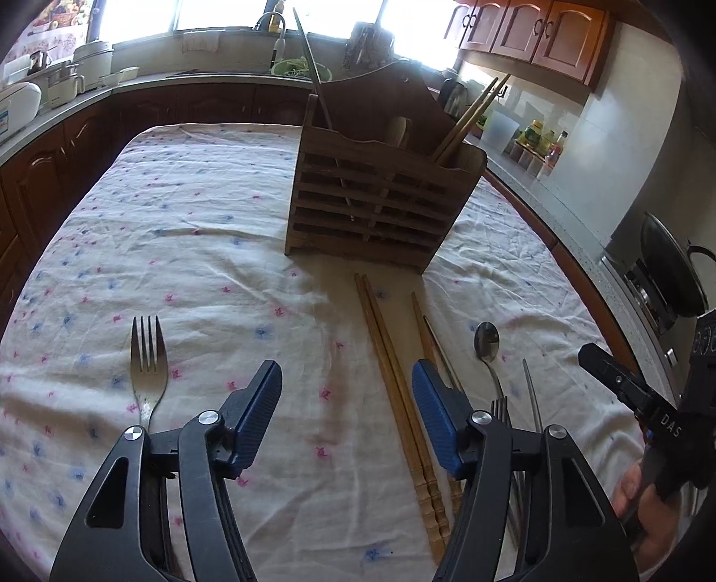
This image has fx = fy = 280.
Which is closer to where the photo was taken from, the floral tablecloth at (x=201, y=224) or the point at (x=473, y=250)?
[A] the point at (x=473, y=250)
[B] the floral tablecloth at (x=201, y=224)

[B]

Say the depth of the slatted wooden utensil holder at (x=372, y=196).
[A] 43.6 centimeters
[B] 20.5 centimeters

[B]

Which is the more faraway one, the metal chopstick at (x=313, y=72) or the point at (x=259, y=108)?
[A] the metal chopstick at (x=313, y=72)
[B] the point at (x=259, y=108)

[B]

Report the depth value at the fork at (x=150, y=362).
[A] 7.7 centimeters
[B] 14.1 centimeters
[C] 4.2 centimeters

[B]

